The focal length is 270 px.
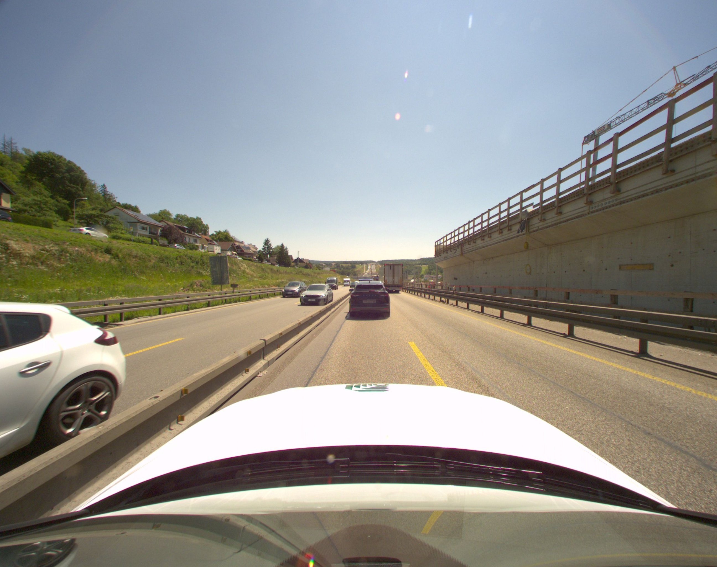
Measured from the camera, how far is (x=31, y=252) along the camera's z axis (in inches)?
923

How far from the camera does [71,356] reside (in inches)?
102

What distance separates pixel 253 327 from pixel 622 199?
13241 millimetres

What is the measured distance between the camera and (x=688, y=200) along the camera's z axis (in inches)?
299

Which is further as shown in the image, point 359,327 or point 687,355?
point 359,327

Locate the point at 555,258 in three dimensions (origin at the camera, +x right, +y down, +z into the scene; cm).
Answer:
(991, -119, 1388)

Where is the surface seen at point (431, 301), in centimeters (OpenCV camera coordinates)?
(545, 153, 2145)

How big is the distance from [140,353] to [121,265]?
120 ft

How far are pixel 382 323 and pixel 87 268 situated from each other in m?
31.9

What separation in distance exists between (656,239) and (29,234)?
46295 mm

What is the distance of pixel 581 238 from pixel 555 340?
7.98 meters

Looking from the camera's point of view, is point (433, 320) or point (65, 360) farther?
point (433, 320)

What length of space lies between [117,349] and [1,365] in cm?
94

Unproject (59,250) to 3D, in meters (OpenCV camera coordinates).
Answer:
(-30.10, -3.02, 26.59)

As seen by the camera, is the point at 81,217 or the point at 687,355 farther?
the point at 81,217

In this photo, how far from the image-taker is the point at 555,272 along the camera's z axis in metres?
13.9

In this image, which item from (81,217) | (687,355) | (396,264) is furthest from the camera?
(81,217)

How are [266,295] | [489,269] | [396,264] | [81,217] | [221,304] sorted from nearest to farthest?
[221,304] < [489,269] < [266,295] < [396,264] < [81,217]

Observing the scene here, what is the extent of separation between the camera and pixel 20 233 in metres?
25.7

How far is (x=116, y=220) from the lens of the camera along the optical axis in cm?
5884

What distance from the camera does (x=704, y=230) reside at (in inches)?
302

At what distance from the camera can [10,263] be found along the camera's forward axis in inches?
822

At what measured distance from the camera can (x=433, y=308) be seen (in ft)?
51.9
